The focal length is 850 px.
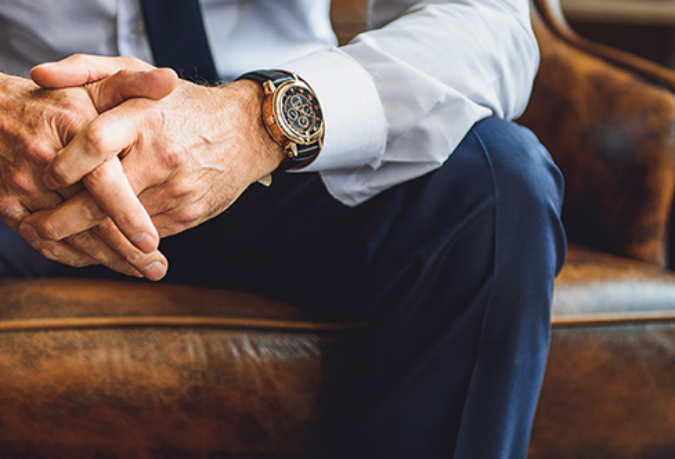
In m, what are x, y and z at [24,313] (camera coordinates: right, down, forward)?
(-0.30, 0.08, 0.80)

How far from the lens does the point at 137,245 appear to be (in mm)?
691

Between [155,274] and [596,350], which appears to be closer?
[155,274]

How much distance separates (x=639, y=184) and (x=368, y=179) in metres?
0.37

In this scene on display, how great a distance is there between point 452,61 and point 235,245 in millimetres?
288

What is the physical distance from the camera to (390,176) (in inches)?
32.0

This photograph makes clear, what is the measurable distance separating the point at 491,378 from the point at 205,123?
1.07 feet

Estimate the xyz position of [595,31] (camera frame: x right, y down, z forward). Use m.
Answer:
(0.67, -0.52, 2.28)

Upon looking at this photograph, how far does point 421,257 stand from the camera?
77 cm

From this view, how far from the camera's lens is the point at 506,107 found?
90cm

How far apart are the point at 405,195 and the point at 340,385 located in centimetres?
20

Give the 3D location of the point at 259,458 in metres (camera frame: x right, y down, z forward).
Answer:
(-0.08, 0.23, 0.85)

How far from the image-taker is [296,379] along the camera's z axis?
0.84 m

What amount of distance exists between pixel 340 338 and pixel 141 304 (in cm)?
20

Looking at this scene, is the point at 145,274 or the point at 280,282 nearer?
the point at 145,274

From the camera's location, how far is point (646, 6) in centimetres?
193

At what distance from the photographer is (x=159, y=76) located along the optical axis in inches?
25.8

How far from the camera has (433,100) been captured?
79 centimetres

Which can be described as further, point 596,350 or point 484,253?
point 596,350

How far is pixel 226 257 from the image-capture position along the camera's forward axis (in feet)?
2.95

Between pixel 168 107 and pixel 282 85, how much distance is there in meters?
0.11
